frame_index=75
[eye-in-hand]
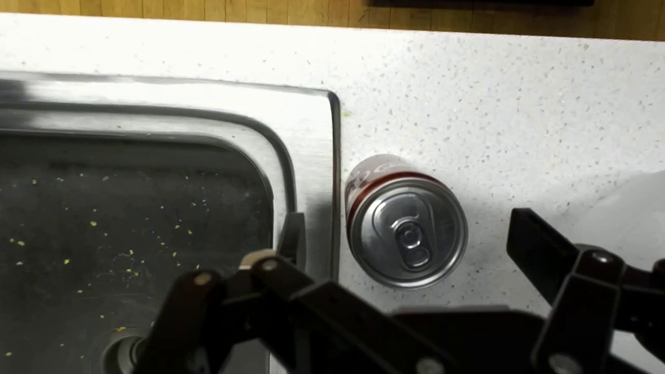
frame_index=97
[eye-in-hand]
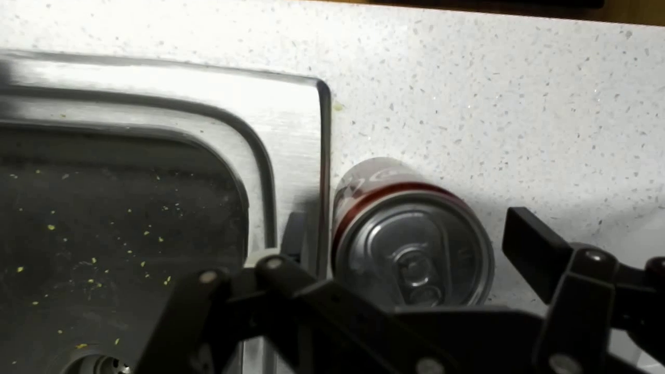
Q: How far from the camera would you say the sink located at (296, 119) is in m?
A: 0.215 metres
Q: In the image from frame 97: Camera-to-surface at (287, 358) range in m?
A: 0.108 metres
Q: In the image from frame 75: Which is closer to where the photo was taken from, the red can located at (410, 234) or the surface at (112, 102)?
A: The red can located at (410, 234)
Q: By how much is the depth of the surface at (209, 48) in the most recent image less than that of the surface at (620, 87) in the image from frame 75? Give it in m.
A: 0.056 metres
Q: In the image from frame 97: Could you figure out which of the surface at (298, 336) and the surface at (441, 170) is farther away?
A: The surface at (441, 170)
